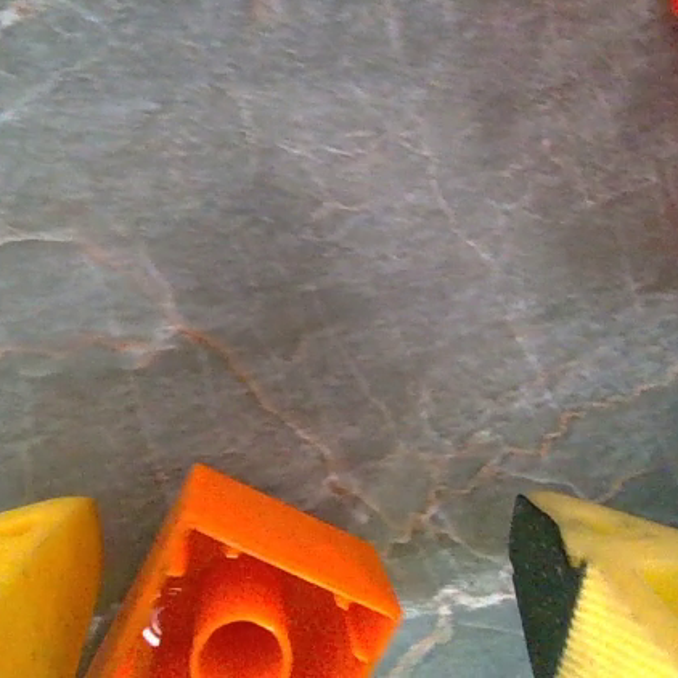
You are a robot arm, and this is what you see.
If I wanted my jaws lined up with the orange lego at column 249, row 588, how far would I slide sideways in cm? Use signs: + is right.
-0.6
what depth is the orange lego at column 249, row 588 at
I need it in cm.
8.4
